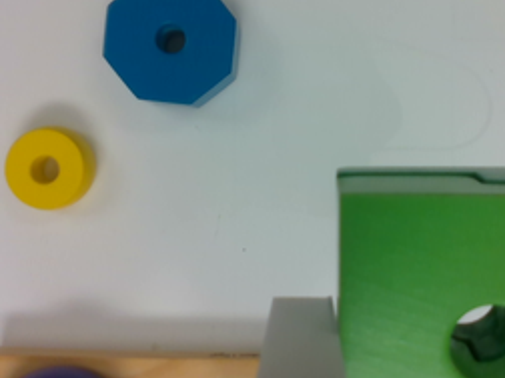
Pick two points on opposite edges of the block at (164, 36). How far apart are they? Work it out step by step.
Real span ≈ 7.0 cm
Edge pixels: (105, 30), (234, 45)
Span in the image = sqrt((234 - 105)^2 + (45 - 30)^2) = 130 px
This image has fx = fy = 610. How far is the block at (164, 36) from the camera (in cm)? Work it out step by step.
Depth = focal length * real span / span in the image = 610 * 7.0 / 130 = 32.8 cm
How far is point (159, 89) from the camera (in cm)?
33.8
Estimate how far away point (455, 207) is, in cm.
10.6
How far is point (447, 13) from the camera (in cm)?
36.9
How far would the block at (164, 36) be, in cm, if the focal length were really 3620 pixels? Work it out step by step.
Depth = focal length * real span / span in the image = 3620 * 7.0 / 130 = 194.9 cm
